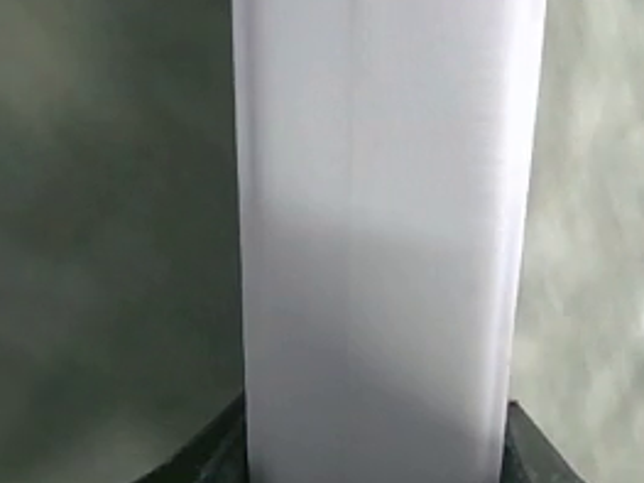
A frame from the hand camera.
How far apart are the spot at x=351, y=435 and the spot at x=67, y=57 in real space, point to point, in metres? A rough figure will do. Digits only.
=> 0.07
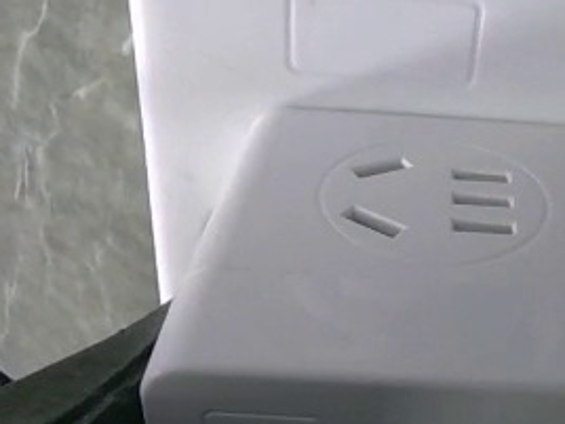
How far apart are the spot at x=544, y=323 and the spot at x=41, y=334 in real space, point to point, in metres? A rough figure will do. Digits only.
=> 0.40
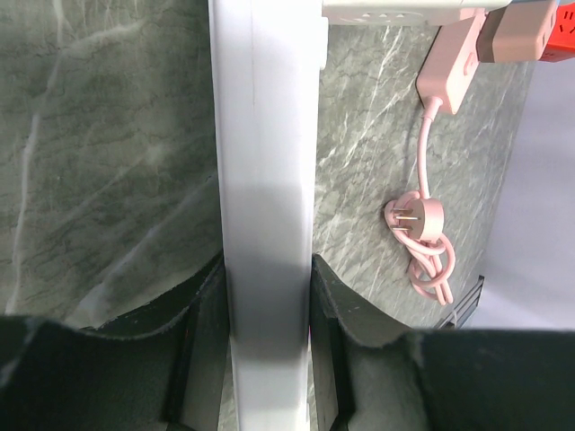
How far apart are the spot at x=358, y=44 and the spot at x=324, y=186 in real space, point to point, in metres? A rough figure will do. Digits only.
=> 0.09
